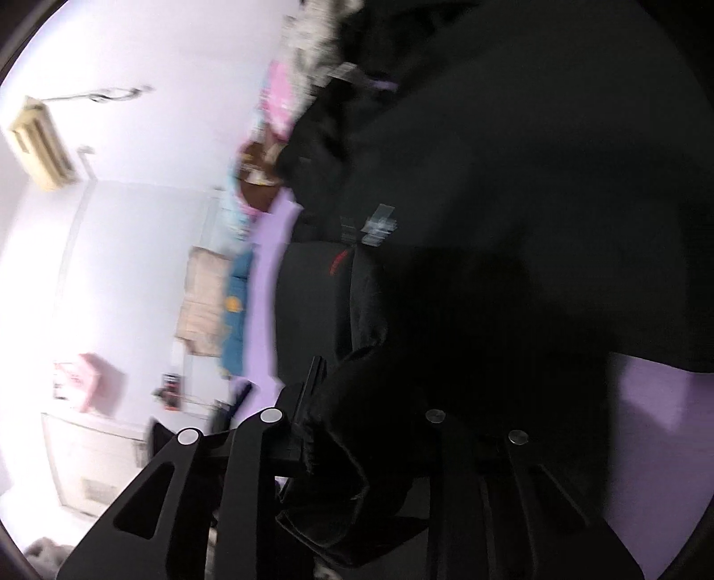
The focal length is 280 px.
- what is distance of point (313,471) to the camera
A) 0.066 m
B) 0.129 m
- A
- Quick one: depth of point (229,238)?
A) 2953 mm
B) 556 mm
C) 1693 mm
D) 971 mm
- C
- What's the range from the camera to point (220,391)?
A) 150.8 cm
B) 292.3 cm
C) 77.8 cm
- A
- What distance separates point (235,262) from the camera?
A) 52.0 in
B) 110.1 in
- A
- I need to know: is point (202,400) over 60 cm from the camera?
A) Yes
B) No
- A
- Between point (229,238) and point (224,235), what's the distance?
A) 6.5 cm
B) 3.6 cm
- B
